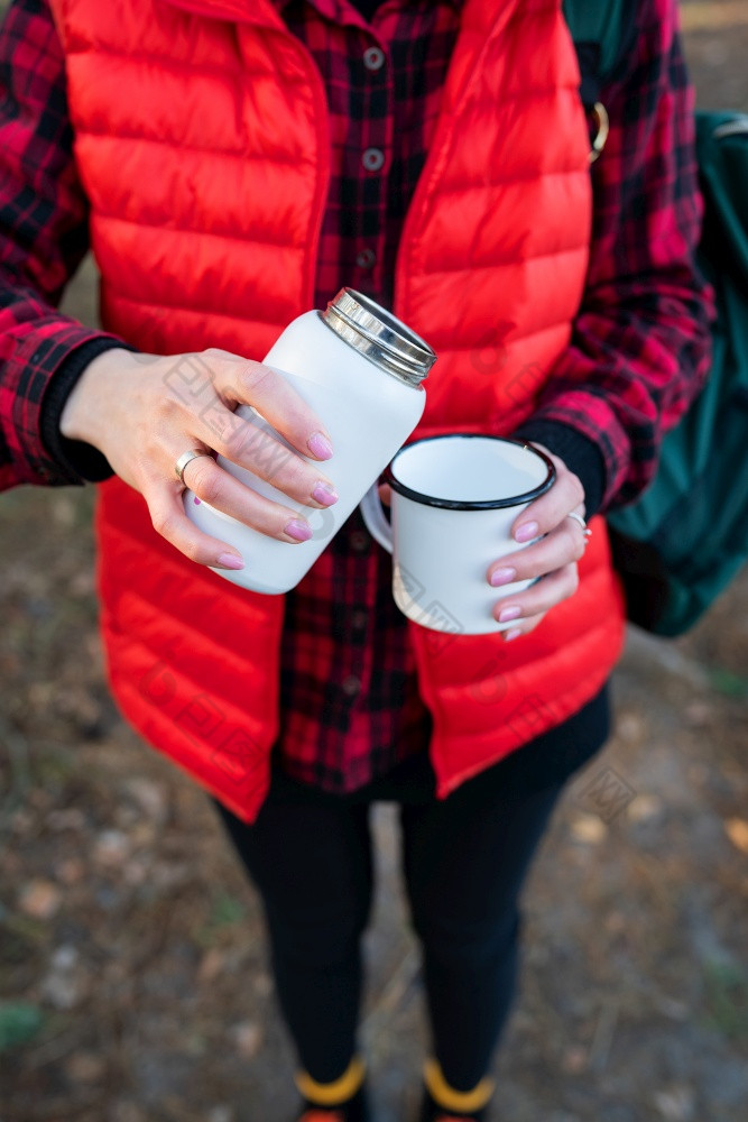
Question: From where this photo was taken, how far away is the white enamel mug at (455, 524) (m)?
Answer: About 0.681 m.

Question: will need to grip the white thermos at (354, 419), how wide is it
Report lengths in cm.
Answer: 8.2 cm, roughly.

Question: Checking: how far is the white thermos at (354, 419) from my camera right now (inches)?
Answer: About 24.0 in from the camera.

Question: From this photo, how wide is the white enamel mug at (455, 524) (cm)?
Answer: Maybe 10.3 cm.

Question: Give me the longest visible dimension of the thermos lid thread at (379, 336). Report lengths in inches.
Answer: Roughly 2.4 in at its longest.

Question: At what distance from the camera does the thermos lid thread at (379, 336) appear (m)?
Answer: It's about 0.590 m away.

